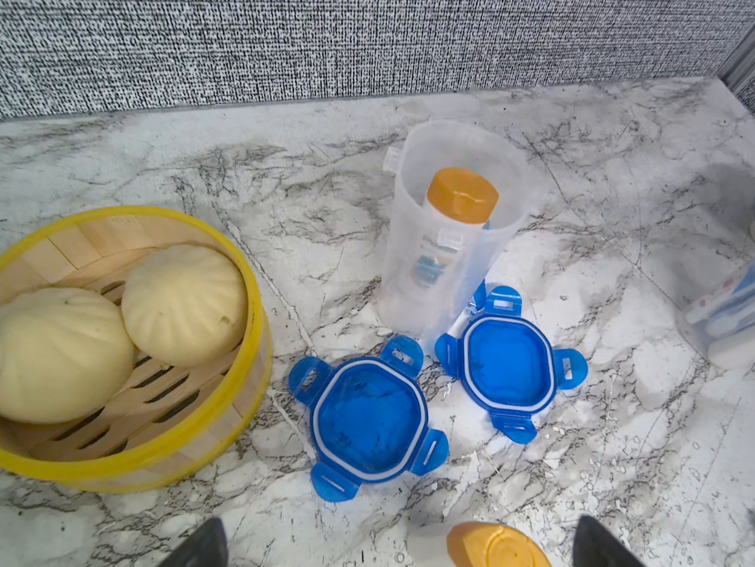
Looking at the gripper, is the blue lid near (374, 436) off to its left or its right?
left

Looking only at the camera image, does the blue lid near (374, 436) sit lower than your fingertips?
no

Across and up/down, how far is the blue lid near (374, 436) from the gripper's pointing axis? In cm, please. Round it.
left: 1; down: 11

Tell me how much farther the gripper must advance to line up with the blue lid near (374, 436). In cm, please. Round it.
15

